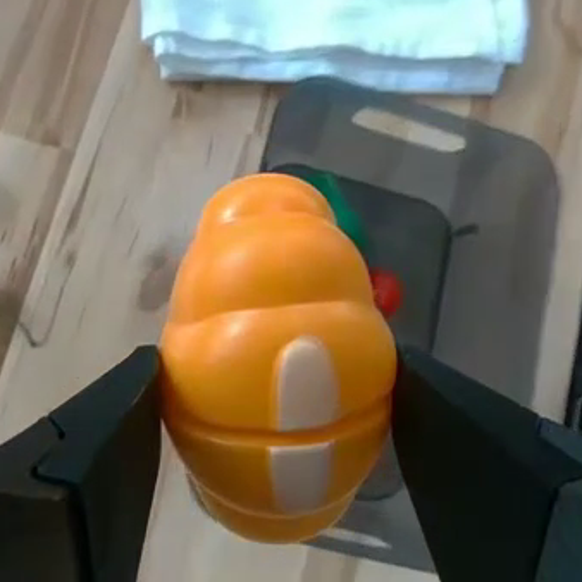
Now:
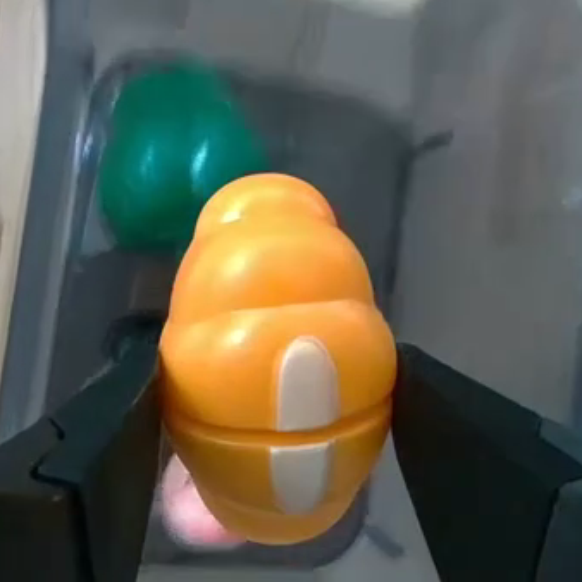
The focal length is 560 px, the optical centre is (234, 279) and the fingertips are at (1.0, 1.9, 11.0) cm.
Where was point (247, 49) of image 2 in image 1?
[353, 167]
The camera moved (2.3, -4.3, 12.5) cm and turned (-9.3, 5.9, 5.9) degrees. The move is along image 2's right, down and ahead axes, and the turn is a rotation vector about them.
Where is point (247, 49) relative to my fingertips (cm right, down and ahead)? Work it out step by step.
Match in image 1: (353, 167)
Lens distortion: small
Corrected for the turn = (353, 167) rotated by (9.3, -5.9, -5.9) degrees = (281, 62)
Disparity in x = 281 - 247 = 34 px
Pixels from centre = 281 - 234 = 47 px
Depth = (focal length · move right - pixels from centre · move ahead) / disparity = (560 · 2.3 - 47 · 12.5) / 34 = (1288 - 587.5) / 34 = 700.5 / 34 = 20.6 cm
Right of the camera = (x - centre x) · depth / focal length = (247 - 234) · 20.6 / 560 = 0.5 cm
Down from the camera = (y - centre y) · depth / focal length = (49 - 279) · 20.6 / 560 = -8.5 cm
Offset = (right, down, depth) - fingertips = (0.5, -8.5, 20.6) - (1.0, 1.9, 11.0) = (-0.5, -10.4, 9.6) cm
Would closing now pinch that exact spot? no
